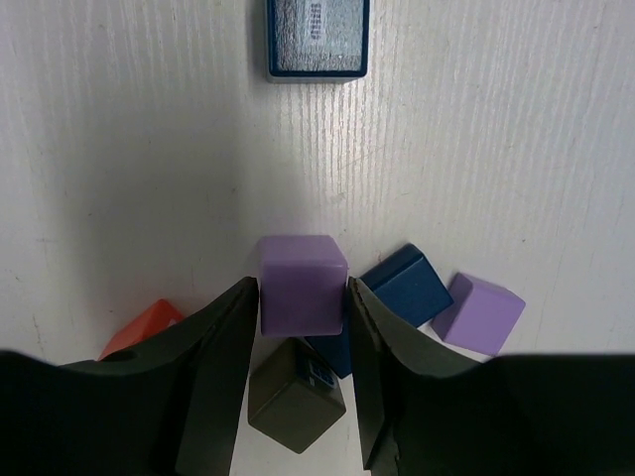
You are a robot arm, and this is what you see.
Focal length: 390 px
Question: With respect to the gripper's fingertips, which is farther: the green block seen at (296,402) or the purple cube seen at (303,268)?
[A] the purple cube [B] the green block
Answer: B

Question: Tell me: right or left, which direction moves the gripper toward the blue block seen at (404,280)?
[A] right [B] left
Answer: A

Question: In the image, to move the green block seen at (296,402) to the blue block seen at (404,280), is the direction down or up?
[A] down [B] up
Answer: B

